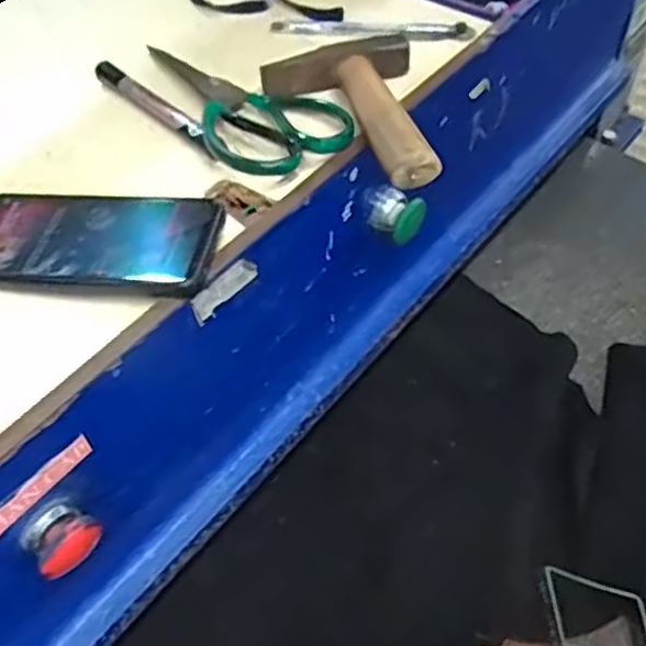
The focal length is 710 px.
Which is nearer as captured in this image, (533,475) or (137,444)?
(137,444)

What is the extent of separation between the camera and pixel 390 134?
0.446 metres

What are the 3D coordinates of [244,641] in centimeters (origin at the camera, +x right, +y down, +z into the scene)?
(-6.3, 25.3, 57.2)

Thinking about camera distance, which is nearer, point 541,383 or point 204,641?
point 204,641

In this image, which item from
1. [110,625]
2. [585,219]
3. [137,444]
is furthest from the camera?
[585,219]

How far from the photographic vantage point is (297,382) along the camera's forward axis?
594 millimetres

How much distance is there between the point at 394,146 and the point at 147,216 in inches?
6.19

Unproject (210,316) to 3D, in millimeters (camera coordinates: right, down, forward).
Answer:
(-68, -4, 433)

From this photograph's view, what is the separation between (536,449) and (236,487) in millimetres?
271

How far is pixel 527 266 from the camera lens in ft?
2.632

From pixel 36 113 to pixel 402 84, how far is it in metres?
0.277

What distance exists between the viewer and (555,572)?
1.812ft

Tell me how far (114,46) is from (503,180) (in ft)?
1.290

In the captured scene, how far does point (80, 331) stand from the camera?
40.5cm

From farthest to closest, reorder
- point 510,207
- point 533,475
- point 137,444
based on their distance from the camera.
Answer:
point 510,207
point 533,475
point 137,444

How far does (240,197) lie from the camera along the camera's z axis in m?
0.484

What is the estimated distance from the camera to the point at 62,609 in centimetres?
47.3

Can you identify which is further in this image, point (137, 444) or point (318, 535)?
point (318, 535)

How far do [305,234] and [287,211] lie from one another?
0.036 metres

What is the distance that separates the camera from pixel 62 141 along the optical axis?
1.687 feet

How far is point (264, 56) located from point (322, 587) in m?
0.435

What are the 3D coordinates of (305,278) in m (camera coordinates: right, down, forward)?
(-0.012, -0.032, 0.518)

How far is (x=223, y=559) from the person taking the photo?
2.002ft
